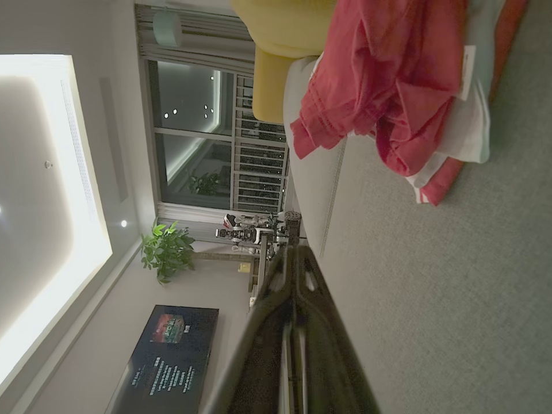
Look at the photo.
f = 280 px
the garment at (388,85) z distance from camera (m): 0.19
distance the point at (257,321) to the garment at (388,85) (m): 0.18
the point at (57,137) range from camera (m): 2.70
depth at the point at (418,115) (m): 0.16
